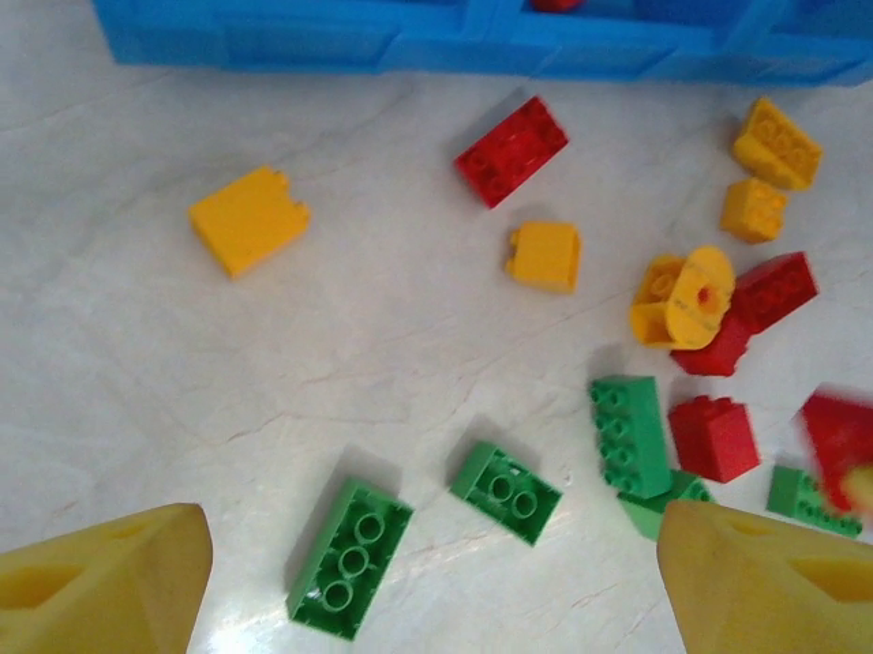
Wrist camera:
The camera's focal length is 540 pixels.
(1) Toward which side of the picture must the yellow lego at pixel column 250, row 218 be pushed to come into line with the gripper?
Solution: right
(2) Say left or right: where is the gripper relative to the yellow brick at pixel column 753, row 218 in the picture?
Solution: left
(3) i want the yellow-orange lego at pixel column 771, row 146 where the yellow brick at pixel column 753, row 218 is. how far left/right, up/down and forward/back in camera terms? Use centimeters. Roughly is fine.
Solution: left by 2, down by 5 and back by 1
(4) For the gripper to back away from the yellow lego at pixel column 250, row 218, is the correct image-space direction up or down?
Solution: down
